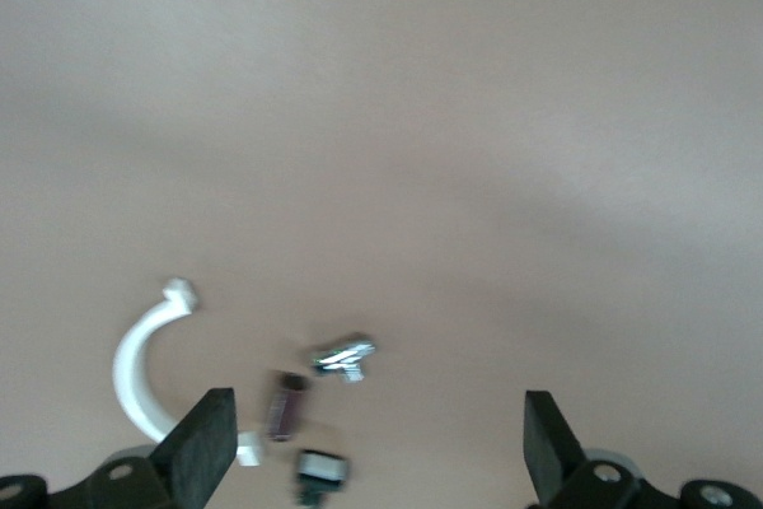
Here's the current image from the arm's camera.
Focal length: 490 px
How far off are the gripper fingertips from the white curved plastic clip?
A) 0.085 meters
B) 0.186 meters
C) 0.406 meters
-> C
